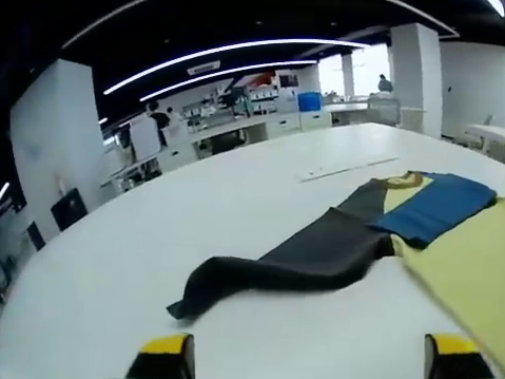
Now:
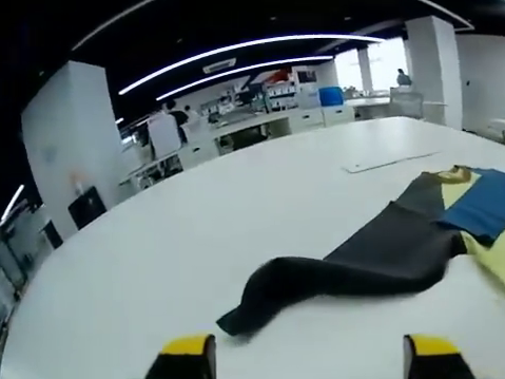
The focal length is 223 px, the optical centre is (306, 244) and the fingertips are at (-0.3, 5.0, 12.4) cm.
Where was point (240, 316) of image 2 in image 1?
[184, 307]
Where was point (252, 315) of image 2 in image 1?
[192, 307]
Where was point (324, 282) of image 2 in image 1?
[252, 279]
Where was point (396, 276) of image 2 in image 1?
[317, 274]
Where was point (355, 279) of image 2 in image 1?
[279, 276]
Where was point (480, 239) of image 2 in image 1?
[410, 242]
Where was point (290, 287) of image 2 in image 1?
[223, 283]
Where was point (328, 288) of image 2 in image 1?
[256, 285]
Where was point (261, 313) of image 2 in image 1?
[200, 305]
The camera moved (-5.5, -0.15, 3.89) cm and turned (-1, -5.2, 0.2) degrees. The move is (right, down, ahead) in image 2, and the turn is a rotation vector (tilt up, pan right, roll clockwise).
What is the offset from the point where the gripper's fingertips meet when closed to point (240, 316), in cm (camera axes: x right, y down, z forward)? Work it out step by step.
Match in image 1: (184, 307)
Lens distortion: too large to triangulate
Estimated depth ≈ 18.7 cm
Right of the camera ≈ -5.9 cm
Down from the camera ≈ 6.5 cm
Offset = (right, down, depth) - fingertips = (-5.9, 6.5, 18.7) - (-0.3, 5.0, 12.4) = (-5.6, 1.5, 6.3) cm
Between the fingers? no
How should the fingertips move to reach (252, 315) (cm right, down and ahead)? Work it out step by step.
Match in image 1: (192, 307)
Lens distortion: too large to triangulate
Estimated depth ≈ 19.2 cm
Right of the camera ≈ -5.0 cm
Down from the camera ≈ 6.5 cm
Offset = (right, down, depth) - fingertips = (-5.0, 6.5, 19.2) - (-0.3, 5.0, 12.4) = (-4.7, 1.5, 6.8) cm
Between the fingers? no
